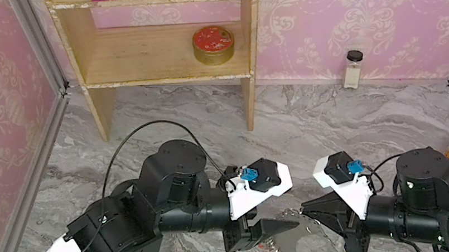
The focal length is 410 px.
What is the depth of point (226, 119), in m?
1.15
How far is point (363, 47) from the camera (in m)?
1.18
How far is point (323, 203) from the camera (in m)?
0.59
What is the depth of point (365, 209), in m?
0.56
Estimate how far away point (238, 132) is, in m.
1.12
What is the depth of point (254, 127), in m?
1.12
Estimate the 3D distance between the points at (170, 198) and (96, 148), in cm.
68.3
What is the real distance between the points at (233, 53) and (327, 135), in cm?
34.1
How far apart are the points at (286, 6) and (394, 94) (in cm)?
42.1
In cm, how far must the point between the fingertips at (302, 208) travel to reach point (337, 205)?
7.6
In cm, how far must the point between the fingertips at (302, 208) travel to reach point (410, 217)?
16.4
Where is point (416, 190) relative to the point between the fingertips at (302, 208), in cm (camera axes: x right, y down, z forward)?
10.8, -5.3, -15.4
